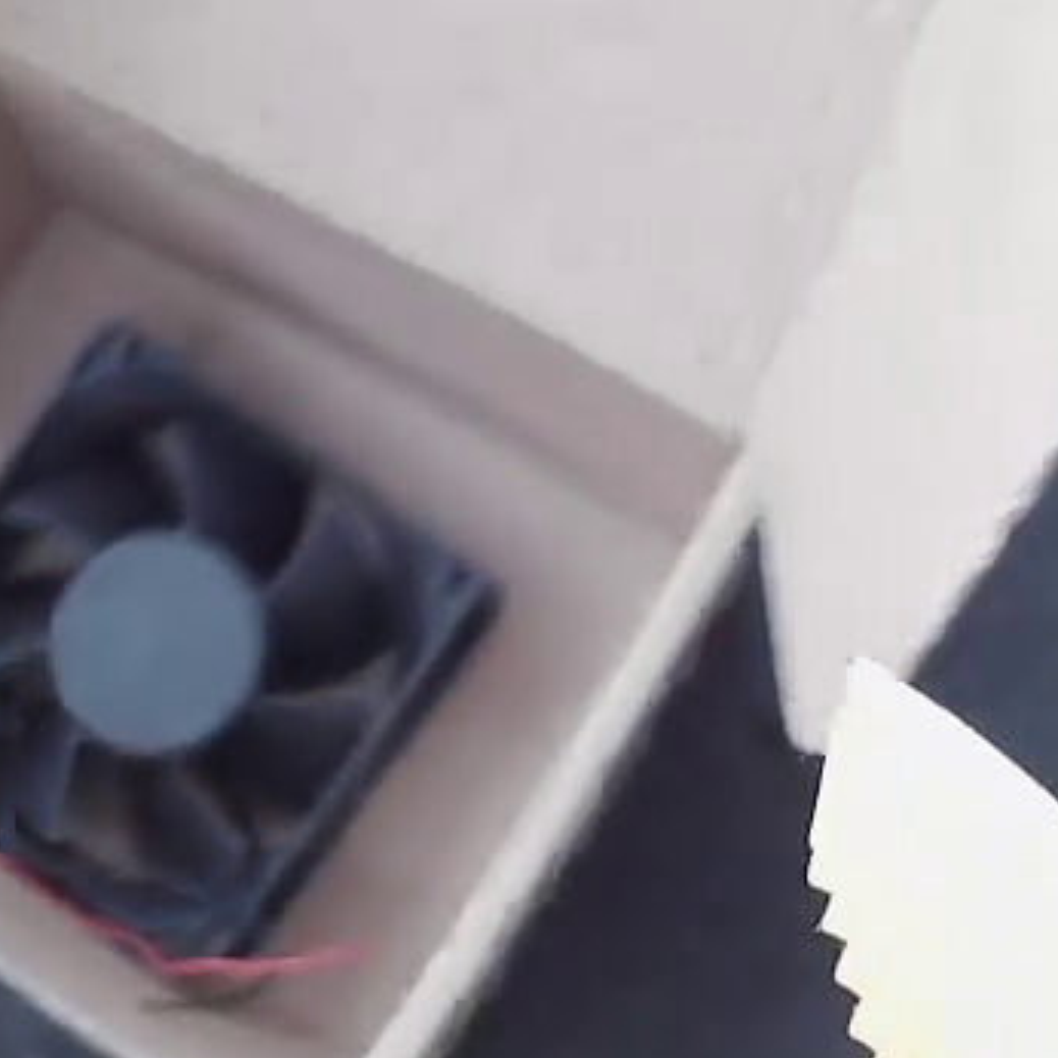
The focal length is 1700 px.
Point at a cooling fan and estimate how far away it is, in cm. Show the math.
Position in the image: (157, 646)
Edge pixels: (18, 863), (307, 457)
Span in pixels = √((307 - 18)² + (863 - 457)²) = 498 px
Real span ≈ 9.8 cm
Distance from the camera = focal length · real span / span in pixels = 1700 · 9.8 / 498 = 33.5 cm
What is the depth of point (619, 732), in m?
0.240
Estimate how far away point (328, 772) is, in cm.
31.3
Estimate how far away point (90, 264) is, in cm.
36.4
